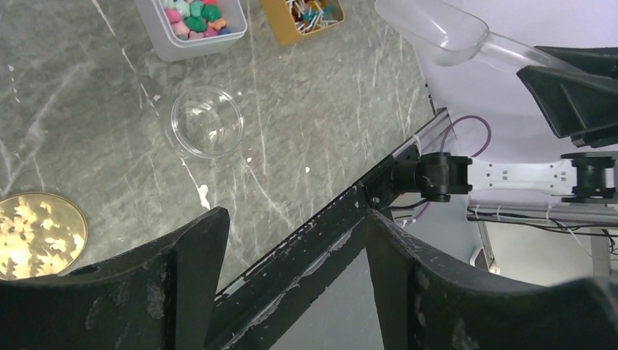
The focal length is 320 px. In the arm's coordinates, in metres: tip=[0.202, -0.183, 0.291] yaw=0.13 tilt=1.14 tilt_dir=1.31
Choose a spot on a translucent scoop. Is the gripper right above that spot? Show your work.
Translucent scoop: at (444, 32)
Going straight down, the gripper lands at: (150, 210)
Gap right in the picture: about 0.197 m
Gap up in the picture: about 0.177 m
Picture right, in the arm's axes = (cos(yaw), sin(yaw)) = (cos(0.13), sin(0.13)) = (0.992, 0.130)
Picture up, in the arm's axes = (-sin(yaw), cos(yaw)) = (-0.130, 0.992)
Move = gap right * picture right + gap up * picture up = 0.197 * (0.992, 0.130) + 0.177 * (-0.130, 0.992) = (0.172, 0.201) m
Target = tip + move = (0.202, -0.183) + (0.172, 0.201) = (0.374, 0.018) m
Distance to move = sqrt(0.172^2 + 0.201^2) = 0.265 m
Lined up (within 0.02 m)? 0.265 >= 0.02, so no
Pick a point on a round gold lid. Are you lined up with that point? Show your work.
Round gold lid: at (44, 227)
Going straight down, the gripper lands at: (150, 210)
Gap right in the picture: about -0.096 m
Gap up in the picture: about -0.018 m
Picture right, in the arm's axes = (cos(yaw), sin(yaw)) = (cos(0.13), sin(0.13)) = (0.992, 0.130)
Picture up, in the arm's axes = (-sin(yaw), cos(yaw)) = (-0.130, 0.992)
Move = gap right * picture right + gap up * picture up = -0.096 * (0.992, 0.130) + (-0.018) * (-0.130, 0.992) = (-0.093, -0.030) m
Target = tip + move = (0.202, -0.183) + (-0.093, -0.030) = (0.109, -0.213) m
Distance to move = sqrt((-0.093)^2 + (-0.030)^2) = 0.098 m
Lined up (within 0.02 m)? 0.098 >= 0.02, so no
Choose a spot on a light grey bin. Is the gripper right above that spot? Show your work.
Light grey bin: at (173, 49)
Going straight down, the gripper lands at: (150, 210)
Gap right in the picture: about 0.001 m
Gap up in the picture: about 0.179 m
Picture right, in the arm's axes = (cos(yaw), sin(yaw)) = (cos(0.13), sin(0.13)) = (0.992, 0.130)
Picture up, in the arm's axes = (-sin(yaw), cos(yaw)) = (-0.130, 0.992)
Move = gap right * picture right + gap up * picture up = 0.001 * (0.992, 0.130) + 0.179 * (-0.130, 0.992) = (-0.022, 0.178) m
Target = tip + move = (0.202, -0.183) + (-0.022, 0.178) = (0.180, -0.005) m
Distance to move = sqrt((-0.022)^2 + 0.178^2) = 0.179 m
Lined up (within 0.02 m)? 0.179 >= 0.02, so no
